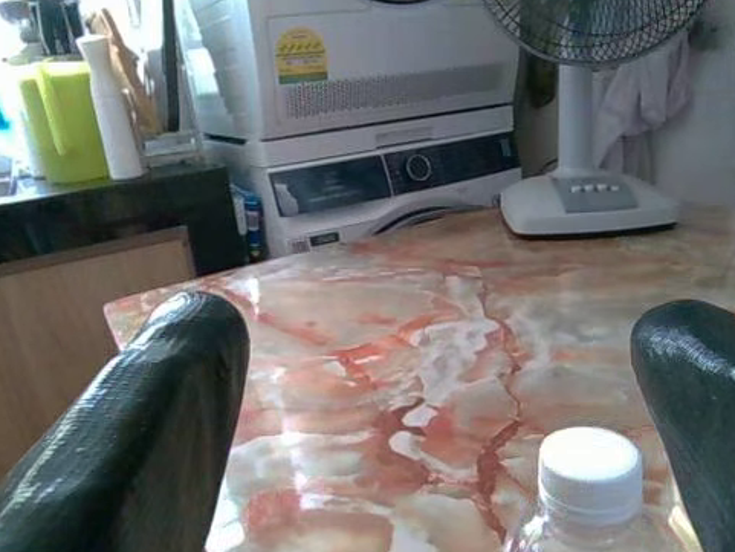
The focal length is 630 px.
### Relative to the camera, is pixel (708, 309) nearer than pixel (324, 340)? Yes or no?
yes

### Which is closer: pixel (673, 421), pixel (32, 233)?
pixel (673, 421)

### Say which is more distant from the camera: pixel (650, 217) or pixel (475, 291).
pixel (650, 217)

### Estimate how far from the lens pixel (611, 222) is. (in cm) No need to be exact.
81 cm

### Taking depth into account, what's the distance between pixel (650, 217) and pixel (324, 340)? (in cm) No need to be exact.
49 cm

